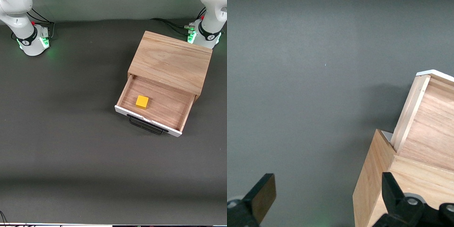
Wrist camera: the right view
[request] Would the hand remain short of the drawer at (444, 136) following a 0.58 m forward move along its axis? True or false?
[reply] False
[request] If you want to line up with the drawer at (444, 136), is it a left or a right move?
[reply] Right
